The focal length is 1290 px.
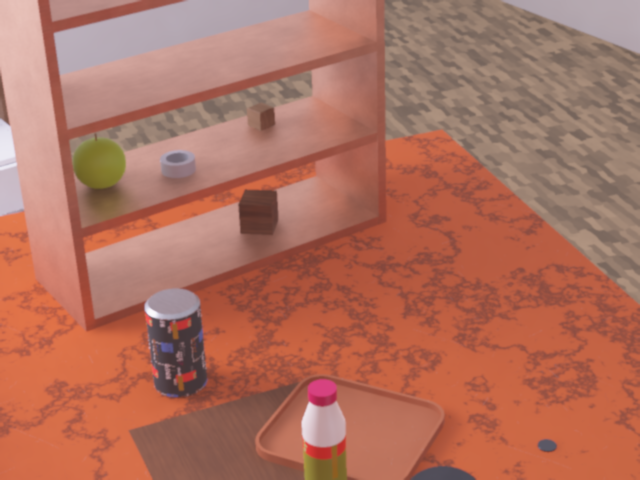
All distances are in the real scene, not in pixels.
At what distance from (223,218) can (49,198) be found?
0.342 metres

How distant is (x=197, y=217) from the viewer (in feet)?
6.403

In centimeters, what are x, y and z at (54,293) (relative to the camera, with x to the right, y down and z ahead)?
(-36.7, 7.4, 178.4)

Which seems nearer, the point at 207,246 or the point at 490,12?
the point at 207,246

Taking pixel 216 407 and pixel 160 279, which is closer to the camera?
pixel 216 407

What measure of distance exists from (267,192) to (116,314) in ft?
1.029

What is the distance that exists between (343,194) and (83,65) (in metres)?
2.632

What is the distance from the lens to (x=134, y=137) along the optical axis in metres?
4.016

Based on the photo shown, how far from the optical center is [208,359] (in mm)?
1650

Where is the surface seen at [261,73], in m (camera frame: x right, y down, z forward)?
(-0.078, -0.221, 1.713)

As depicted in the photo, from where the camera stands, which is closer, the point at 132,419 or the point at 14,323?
the point at 132,419

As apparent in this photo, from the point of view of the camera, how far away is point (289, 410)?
60.85 inches

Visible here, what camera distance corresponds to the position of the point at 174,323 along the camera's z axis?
1521mm

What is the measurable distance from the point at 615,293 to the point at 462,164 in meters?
0.439

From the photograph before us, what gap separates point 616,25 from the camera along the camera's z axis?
4525 millimetres

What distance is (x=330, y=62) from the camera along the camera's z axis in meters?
1.767

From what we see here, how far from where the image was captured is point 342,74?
74.75 inches
